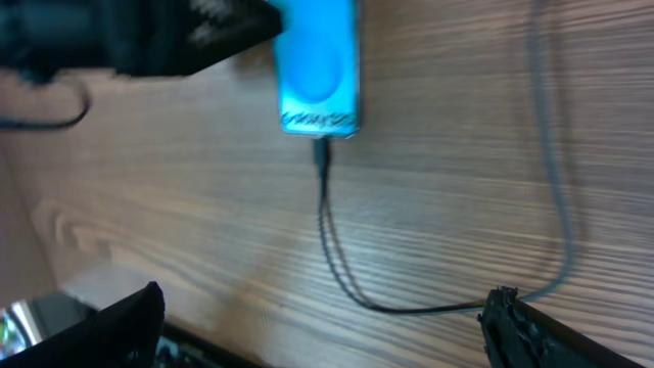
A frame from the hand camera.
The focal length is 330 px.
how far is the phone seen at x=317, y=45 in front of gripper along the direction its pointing Looks like 0.183 meters.
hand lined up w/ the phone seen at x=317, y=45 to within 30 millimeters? No.
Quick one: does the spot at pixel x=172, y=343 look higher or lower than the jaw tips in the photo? In the photo, the spot at pixel x=172, y=343 appears lower than the jaw tips.
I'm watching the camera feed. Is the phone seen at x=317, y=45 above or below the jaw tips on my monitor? The phone seen at x=317, y=45 appears above the jaw tips in the picture.
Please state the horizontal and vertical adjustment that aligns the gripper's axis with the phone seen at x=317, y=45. It's 0.006 meters left and 0.062 meters up in the gripper's frame.
